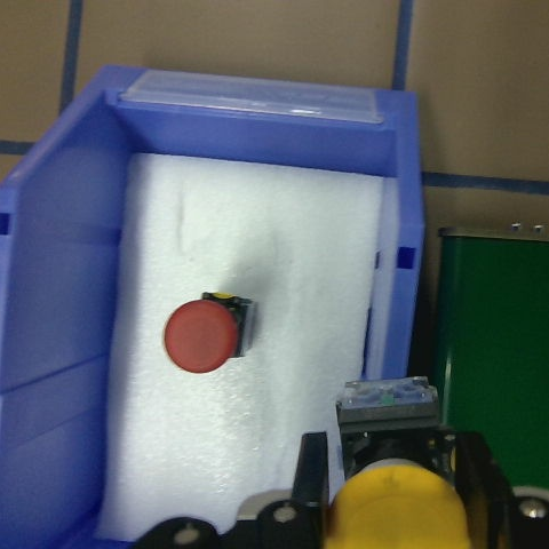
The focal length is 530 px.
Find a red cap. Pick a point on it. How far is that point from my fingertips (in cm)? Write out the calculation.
Where the fingertips would meet: at (390, 466), depth ≈ 16.0 cm
Red cap: at (200, 334), depth ≈ 27.6 cm
Forward = object depth - fingertip depth = 27.6 - 16.0 = 11.6 cm
Right of the fingertips ≈ -9.0 cm
Down from the fingertips ≈ -2.7 cm
Distance = √(forward² + right² + down²) = √(11.6² + (-9.0)² + (-2.7)²) = 14.9 cm
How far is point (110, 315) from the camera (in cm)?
34.7
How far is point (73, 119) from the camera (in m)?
0.294
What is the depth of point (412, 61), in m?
0.379
